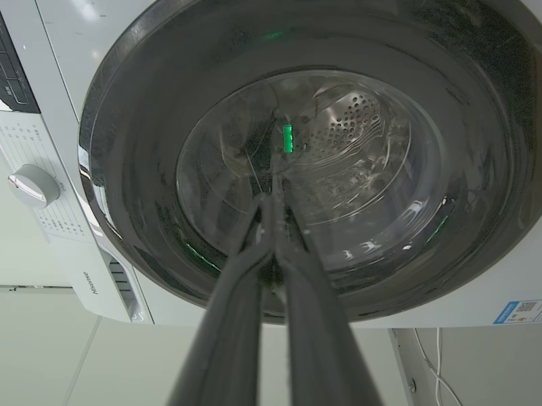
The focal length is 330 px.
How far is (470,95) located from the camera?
294 mm

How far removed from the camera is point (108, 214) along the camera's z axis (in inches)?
14.65

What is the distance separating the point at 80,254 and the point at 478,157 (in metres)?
0.539

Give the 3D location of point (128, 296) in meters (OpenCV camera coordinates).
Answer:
(-0.234, 0.153, 0.551)

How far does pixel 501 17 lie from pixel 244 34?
207 millimetres

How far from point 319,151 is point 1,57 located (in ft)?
1.212

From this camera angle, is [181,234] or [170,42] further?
[181,234]

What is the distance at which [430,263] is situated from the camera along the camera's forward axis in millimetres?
444

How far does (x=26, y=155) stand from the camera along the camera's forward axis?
41.0 centimetres

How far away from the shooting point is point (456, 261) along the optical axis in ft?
1.418

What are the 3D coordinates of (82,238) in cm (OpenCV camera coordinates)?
(-27.3, 5.1, 48.3)

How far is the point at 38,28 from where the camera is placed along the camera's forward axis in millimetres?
317

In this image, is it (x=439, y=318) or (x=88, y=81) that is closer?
(x=88, y=81)

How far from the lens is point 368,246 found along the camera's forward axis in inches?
19.01

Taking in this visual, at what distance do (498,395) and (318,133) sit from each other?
832 mm

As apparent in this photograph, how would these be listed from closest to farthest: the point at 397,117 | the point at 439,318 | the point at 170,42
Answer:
the point at 170,42, the point at 397,117, the point at 439,318

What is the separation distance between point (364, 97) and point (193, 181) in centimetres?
22.0

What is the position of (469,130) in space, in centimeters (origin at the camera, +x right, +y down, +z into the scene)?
(19.2, -7.1, 32.0)

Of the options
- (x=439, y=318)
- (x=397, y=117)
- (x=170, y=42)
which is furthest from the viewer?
(x=439, y=318)

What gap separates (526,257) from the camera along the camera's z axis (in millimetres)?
493

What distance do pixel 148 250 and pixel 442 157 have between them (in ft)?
1.167

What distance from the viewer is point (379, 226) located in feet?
1.541

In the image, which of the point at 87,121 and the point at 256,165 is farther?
the point at 256,165
